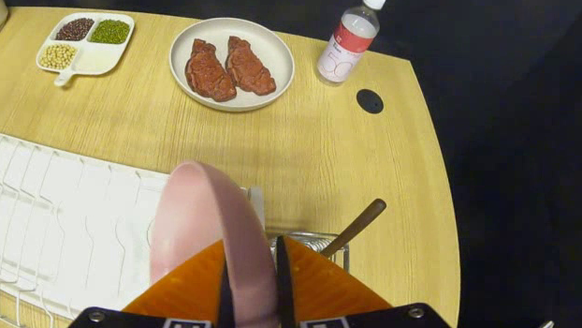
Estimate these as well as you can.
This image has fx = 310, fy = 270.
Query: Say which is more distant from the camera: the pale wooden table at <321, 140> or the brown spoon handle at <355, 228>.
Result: The pale wooden table
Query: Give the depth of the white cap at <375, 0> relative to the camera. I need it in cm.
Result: 33.0 centimeters
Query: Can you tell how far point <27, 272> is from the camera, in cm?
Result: 23.7 centimeters
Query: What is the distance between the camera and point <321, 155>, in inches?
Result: 16.4 inches
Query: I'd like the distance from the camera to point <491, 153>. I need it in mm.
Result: 703 millimeters
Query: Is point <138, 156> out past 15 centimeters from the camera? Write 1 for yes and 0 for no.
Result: 1
